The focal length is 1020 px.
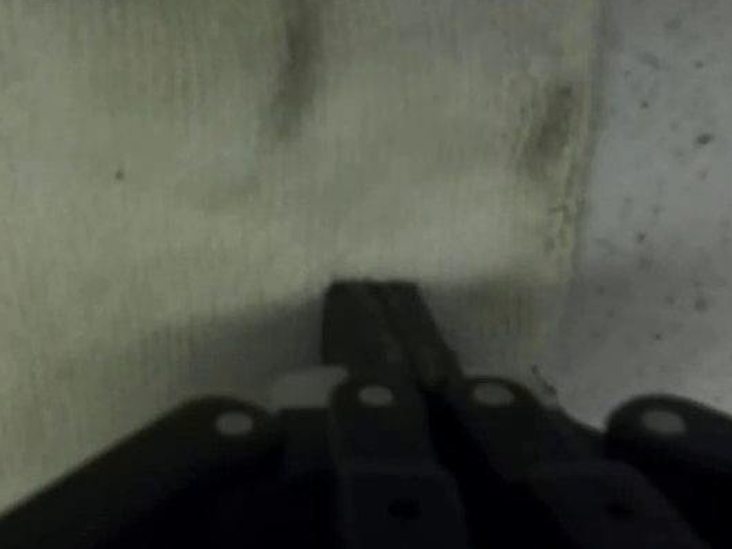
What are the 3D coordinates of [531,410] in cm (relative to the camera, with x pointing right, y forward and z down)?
(1.9, 13.1, 1.6)

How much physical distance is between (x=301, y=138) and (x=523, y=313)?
55mm

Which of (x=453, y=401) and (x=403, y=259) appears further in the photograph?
(x=403, y=259)

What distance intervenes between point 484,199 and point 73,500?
0.292 feet

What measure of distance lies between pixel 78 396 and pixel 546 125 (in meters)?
0.086

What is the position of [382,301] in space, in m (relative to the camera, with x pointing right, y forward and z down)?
(0.002, 0.161, 0.004)

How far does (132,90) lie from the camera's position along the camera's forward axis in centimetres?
14.1

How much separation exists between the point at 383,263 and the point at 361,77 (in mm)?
33

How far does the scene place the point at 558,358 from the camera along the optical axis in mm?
199

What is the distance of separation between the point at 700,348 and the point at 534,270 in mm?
47

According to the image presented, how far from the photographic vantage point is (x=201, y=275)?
0.159 m

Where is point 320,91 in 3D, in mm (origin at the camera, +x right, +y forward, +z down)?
(-7, 151, -27)

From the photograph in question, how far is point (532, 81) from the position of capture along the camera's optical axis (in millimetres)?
162

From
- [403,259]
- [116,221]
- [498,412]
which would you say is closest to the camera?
[498,412]

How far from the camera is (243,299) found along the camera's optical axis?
0.538 feet

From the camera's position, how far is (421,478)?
106 millimetres

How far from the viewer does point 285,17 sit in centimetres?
14.4

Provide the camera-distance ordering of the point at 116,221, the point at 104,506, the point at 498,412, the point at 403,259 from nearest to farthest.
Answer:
the point at 104,506 → the point at 498,412 → the point at 116,221 → the point at 403,259

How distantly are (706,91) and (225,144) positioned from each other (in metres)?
0.080

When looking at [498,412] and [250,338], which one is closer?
[498,412]

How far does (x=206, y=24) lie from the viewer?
140 mm

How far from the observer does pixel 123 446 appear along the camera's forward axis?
11.4 centimetres

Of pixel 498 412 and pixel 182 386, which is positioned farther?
pixel 182 386
